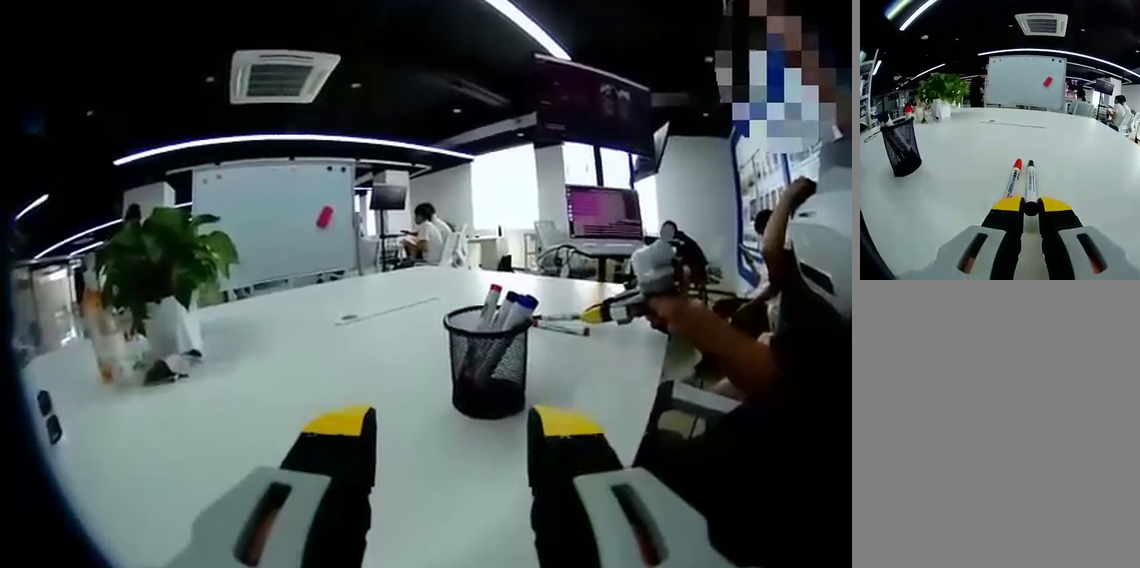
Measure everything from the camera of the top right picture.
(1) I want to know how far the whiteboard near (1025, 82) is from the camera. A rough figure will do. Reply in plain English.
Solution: The z-distance from the camera to the whiteboard near (1025, 82) is 1224 mm.
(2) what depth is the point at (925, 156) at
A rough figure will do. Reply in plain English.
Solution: The point at (925, 156) sits 267 mm from the camera.
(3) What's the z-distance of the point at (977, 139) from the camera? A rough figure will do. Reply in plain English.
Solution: The point at (977, 139) sits 363 mm from the camera.
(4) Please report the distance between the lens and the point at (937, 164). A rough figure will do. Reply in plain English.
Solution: The point at (937, 164) appears at a camera distance of 234 mm.
